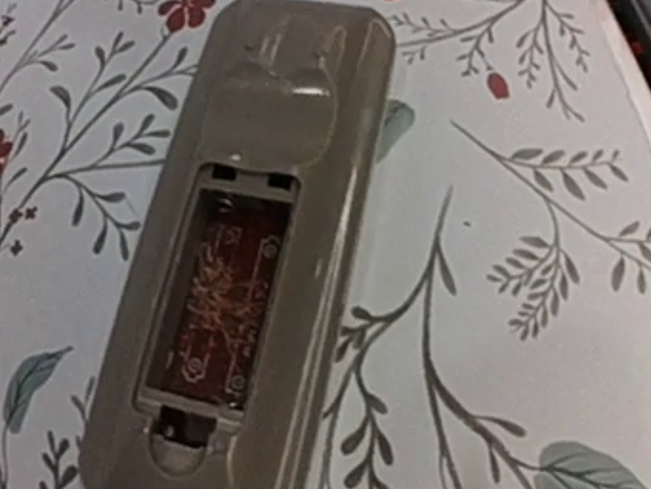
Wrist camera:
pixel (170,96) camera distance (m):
0.18
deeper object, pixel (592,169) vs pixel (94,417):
pixel (592,169)
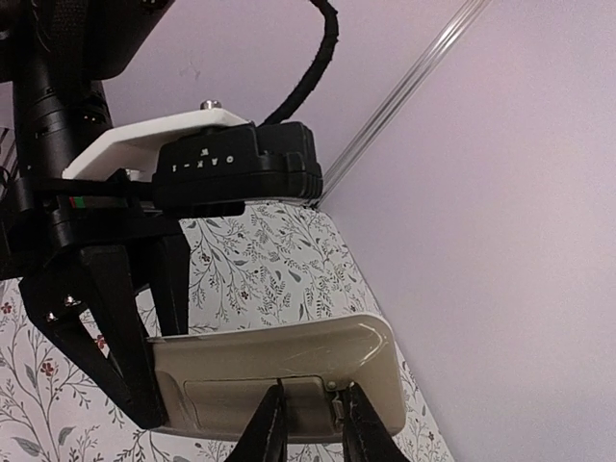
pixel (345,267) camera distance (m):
0.76
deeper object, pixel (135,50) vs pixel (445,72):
pixel (445,72)
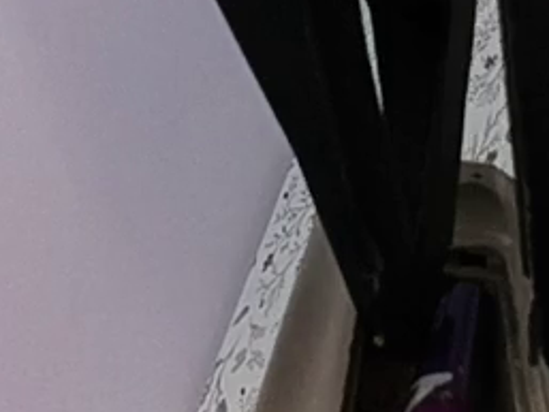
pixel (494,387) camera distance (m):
0.10
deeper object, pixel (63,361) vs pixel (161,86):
pixel (161,86)
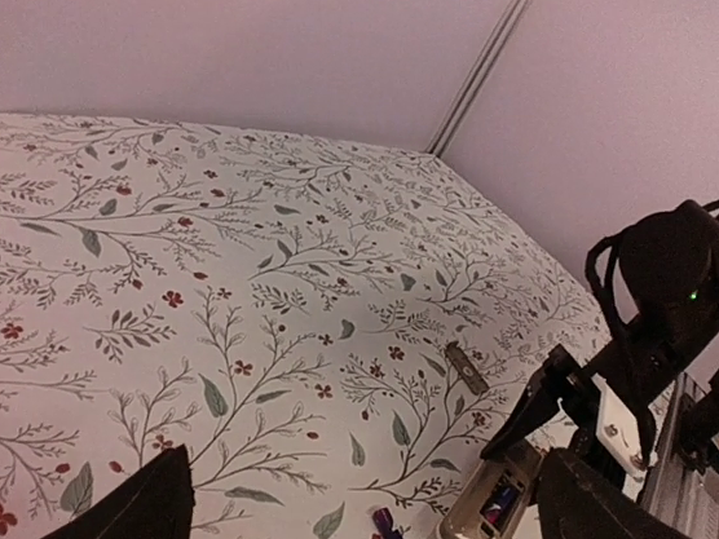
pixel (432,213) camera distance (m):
0.69
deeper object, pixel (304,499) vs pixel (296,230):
pixel (296,230)
